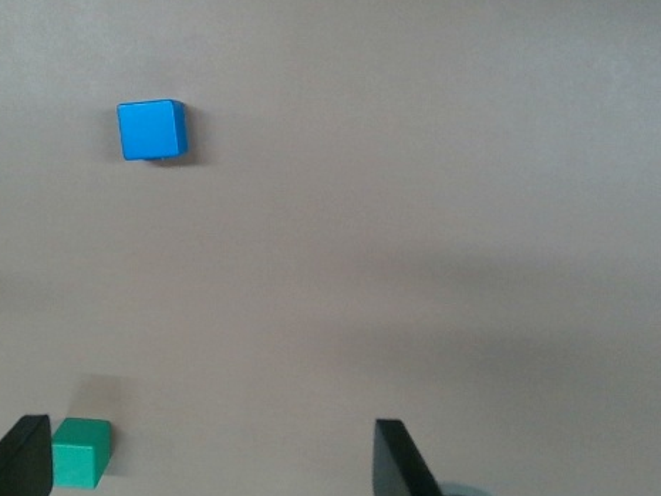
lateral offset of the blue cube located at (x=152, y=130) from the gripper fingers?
left: 74 mm
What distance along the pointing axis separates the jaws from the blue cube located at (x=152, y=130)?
~327 mm
